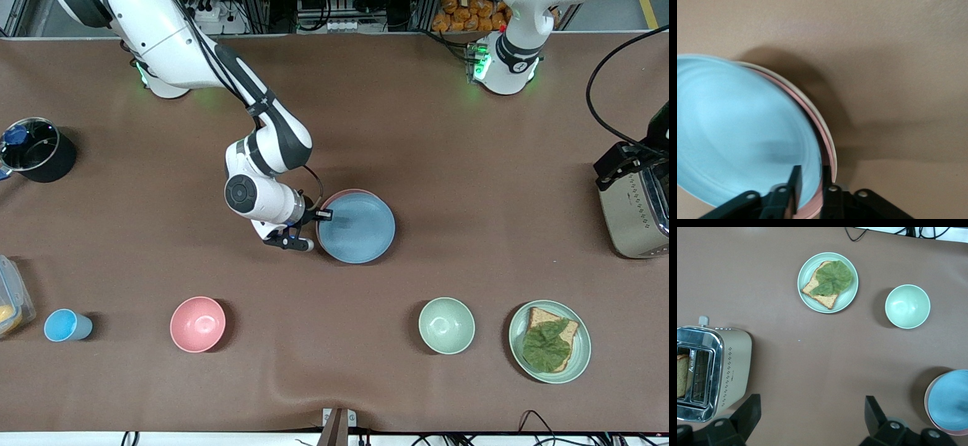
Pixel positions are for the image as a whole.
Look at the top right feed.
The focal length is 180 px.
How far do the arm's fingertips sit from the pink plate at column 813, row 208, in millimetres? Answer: I'd put it at 45 mm.
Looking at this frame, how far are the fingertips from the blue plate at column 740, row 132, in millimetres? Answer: 92 mm away.
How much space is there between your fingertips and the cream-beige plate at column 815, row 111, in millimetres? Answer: About 60 mm straight-line.
